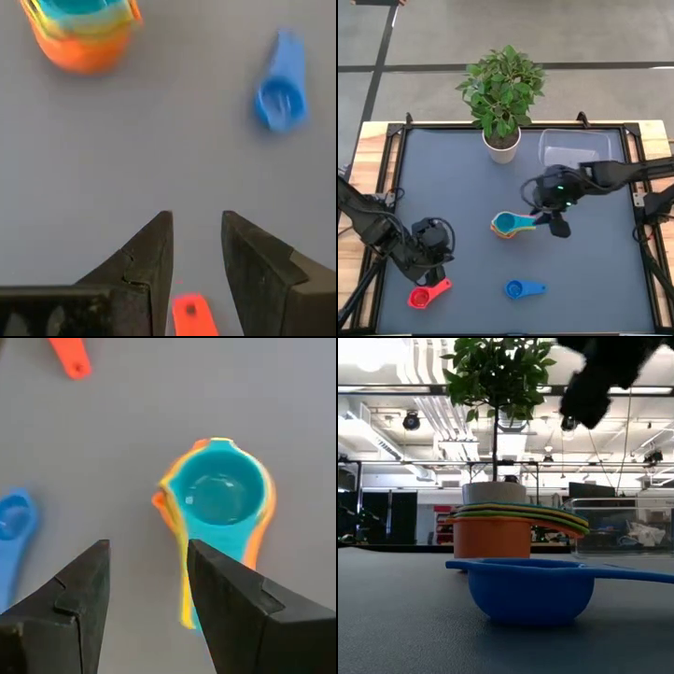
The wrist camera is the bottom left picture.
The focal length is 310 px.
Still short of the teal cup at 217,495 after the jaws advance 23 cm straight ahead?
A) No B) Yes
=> A
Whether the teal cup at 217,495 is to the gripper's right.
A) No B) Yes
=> B
